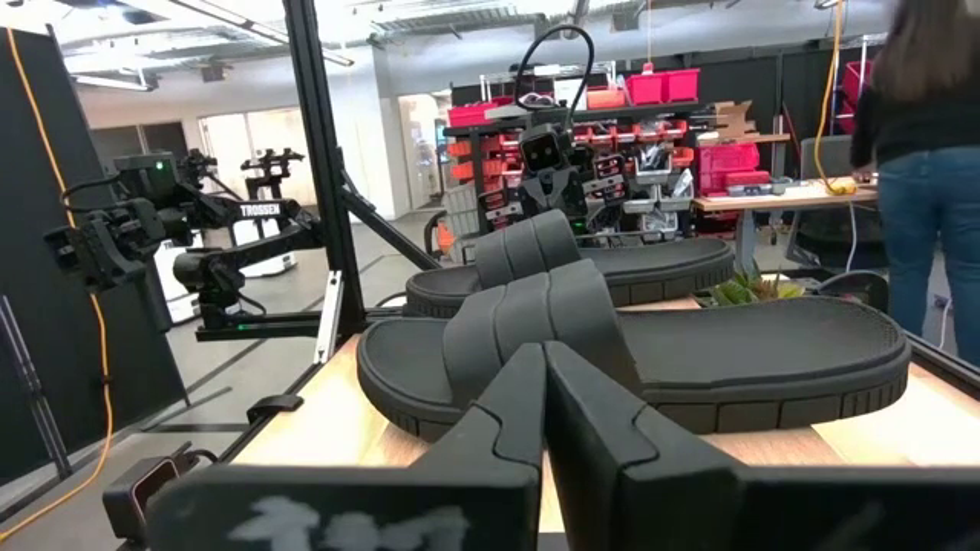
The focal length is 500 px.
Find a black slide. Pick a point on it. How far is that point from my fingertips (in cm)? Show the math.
Where the fingertips would meet: at (540, 363), depth ≈ 10.9 cm
Black slide: at (784, 365), depth ≈ 24.0 cm
Ahead = object depth - fingertip depth = 24.0 - 10.9 = 13.1 cm
Right of the fingertips ≈ 13.2 cm
Down from the fingertips ≈ 2.4 cm
Straight-line distance = √(ahead² + right² + down²) = √(13.1² + 13.2² + 2.4²) = 18.8 cm
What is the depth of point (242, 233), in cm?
92.1
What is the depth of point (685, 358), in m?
0.26
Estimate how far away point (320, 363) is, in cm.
71.0
